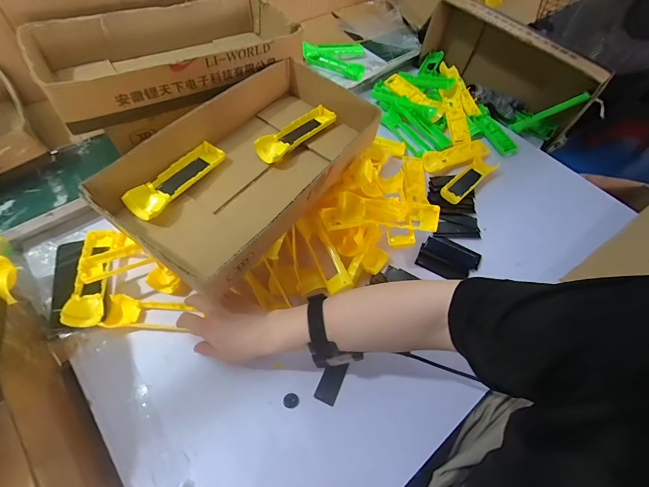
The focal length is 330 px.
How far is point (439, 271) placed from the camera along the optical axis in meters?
0.603

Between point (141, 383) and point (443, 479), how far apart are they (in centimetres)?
43.6

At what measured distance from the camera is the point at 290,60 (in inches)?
23.67

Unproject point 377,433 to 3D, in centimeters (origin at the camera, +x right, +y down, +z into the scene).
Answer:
(7.2, 25.8, 45.2)

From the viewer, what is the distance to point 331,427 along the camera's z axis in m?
0.463

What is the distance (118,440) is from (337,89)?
2.047 feet

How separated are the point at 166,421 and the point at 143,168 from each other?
1.138 feet

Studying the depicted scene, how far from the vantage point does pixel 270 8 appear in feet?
2.167

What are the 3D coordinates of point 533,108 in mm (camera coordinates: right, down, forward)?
(566, -366, 901)

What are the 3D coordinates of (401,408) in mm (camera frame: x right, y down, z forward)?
(107, 228, 460)

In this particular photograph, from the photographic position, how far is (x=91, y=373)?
47.6 cm

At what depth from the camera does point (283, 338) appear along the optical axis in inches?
16.15

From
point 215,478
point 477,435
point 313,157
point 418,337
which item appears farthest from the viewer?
point 313,157

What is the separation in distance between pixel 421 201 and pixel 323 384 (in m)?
0.393

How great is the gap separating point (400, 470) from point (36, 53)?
0.851m

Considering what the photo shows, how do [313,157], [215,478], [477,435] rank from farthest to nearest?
1. [313,157]
2. [477,435]
3. [215,478]

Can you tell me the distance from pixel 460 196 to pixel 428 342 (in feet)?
1.326

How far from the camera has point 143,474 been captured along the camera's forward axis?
0.419 metres

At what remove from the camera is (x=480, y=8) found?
758mm

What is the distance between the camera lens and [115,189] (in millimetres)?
444

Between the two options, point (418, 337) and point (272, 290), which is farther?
point (272, 290)

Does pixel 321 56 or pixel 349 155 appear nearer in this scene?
pixel 349 155

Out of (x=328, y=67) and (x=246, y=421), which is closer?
(x=246, y=421)
